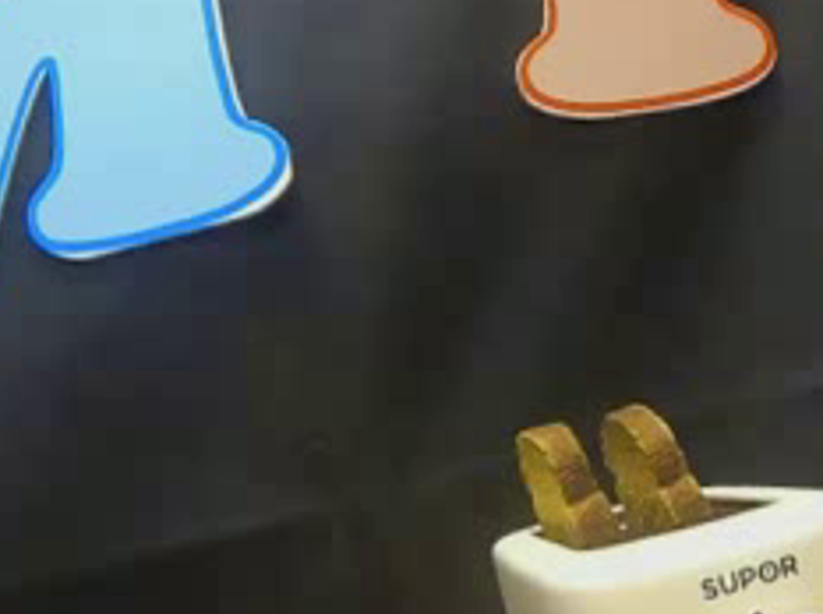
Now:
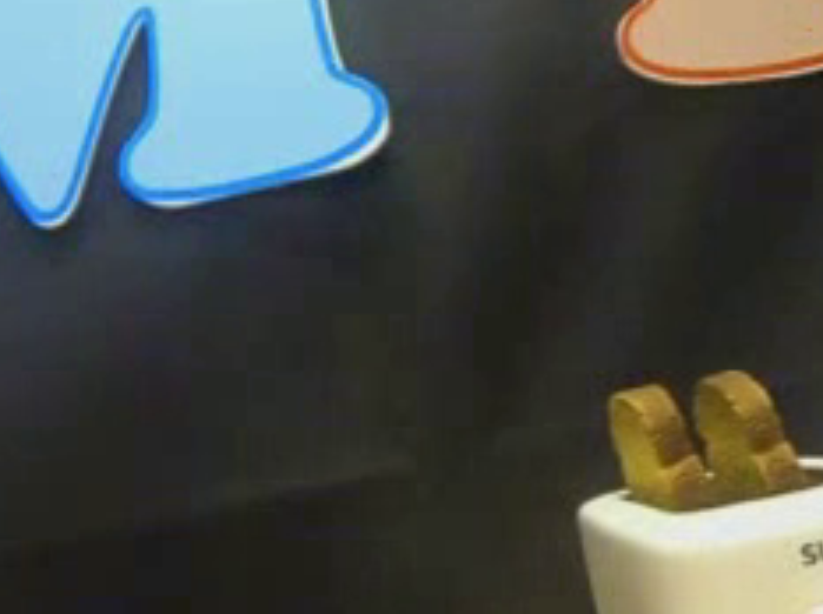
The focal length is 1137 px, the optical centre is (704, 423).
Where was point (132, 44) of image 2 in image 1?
[36, 95]
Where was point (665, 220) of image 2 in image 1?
[570, 253]
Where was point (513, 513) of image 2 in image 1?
[432, 552]
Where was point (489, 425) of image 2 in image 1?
[405, 465]
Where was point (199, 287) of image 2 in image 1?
[110, 338]
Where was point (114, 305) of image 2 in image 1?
[29, 358]
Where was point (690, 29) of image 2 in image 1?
[588, 62]
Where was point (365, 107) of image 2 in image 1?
[267, 153]
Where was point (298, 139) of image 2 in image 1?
[202, 187]
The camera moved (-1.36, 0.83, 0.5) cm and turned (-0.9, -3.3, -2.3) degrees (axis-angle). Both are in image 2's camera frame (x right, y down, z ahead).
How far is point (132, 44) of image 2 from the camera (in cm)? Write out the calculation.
In image 1: (36, 95)
Lens distortion: too large to triangulate
Estimated depth ~ 56.0 cm
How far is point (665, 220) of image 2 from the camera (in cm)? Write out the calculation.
In image 1: (570, 253)
Lens distortion: too large to triangulate
Estimated depth ~ 62.9 cm
